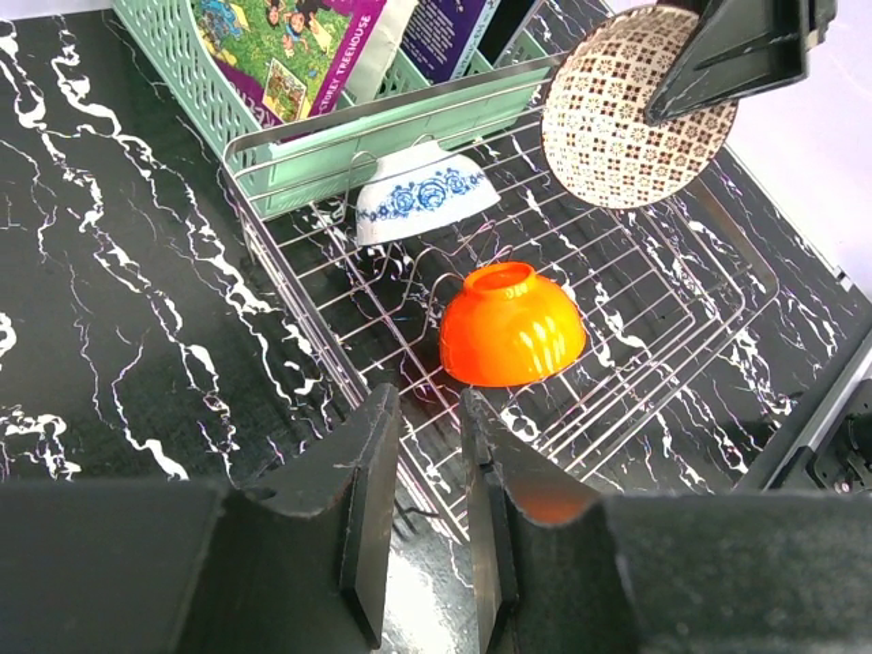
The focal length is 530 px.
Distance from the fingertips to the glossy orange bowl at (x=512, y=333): 22cm.
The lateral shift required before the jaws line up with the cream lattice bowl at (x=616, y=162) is 12cm right.
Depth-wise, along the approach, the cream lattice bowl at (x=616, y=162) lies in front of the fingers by 22cm.
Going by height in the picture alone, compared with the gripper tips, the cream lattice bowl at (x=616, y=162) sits higher.
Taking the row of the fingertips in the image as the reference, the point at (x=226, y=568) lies below it.
